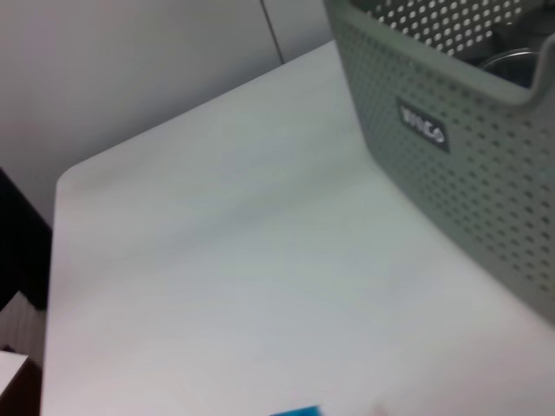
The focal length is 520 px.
point (367, 303) depth from viewpoint: 355 mm.
3D dist point (367, 303) to point (383, 100): 138 mm.
sensor-to-point (7, 170) distance: 675 mm.
foreground pick, point (396, 390) vs point (373, 162): Point (396, 390).
greater camera distance (point (245, 167), point (186, 295)): Point (245, 167).
measured distance point (7, 170) to point (373, 162): 479 mm.
point (383, 100) depth estimate: 357 mm.
distance from point (186, 295) to point (396, 390): 187 mm.
